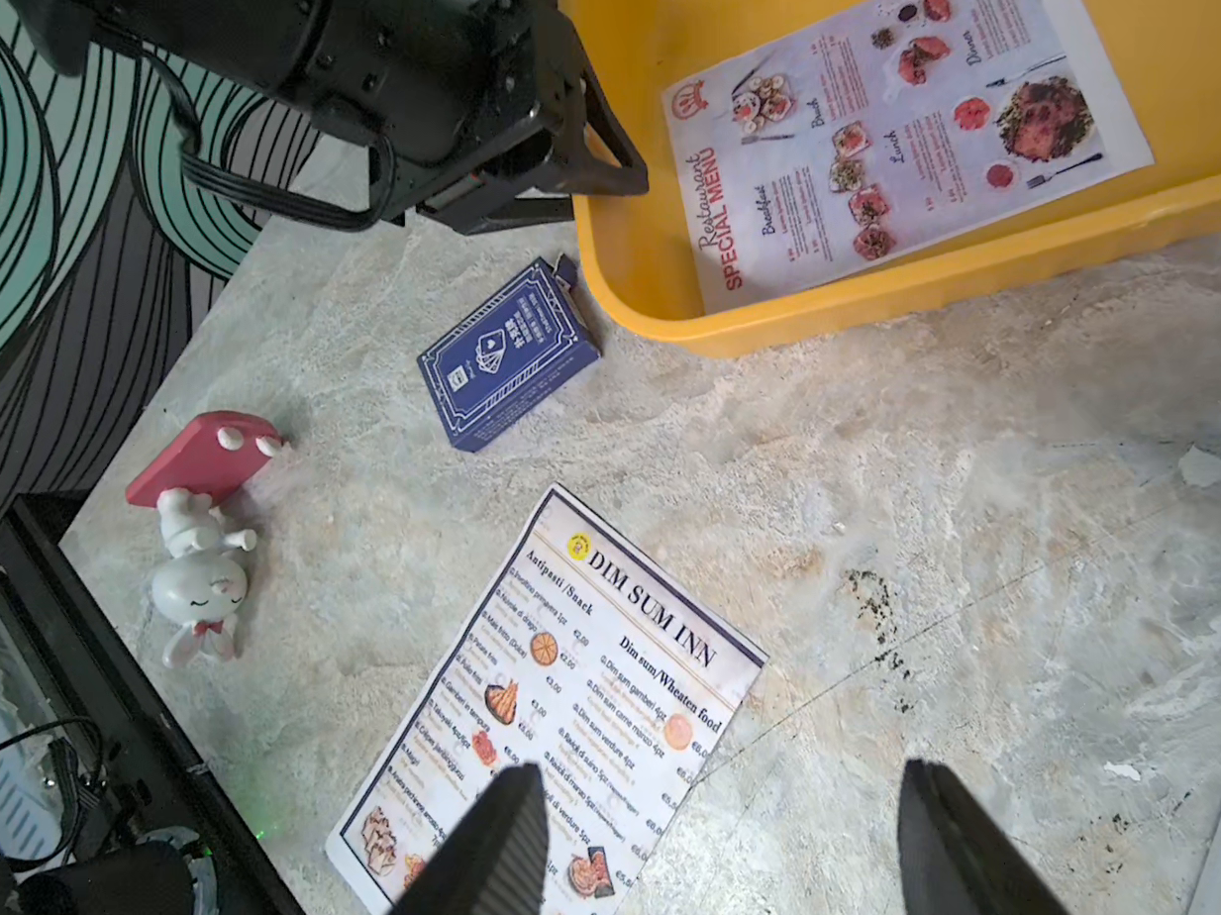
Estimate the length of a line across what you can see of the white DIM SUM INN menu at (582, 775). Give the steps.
Physical size ≈ 14.3 cm
Edges: (428, 678), (667, 829)
Apparent size = √((667 − 428)² + (829 − 678)²) = 283 px
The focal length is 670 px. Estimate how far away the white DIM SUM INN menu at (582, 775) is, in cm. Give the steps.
Distance from the camera = focal length × physical size ÷ apparent size = 670 × 14.3 ÷ 283 = 33.9 cm
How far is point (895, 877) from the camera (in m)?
0.072
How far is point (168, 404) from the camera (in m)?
0.462
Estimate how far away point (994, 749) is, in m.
0.260
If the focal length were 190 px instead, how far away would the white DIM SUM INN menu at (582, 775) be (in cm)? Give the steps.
Distance from the camera = focal length × physical size ÷ apparent size = 190 × 14.3 ÷ 283 = 9.6 cm
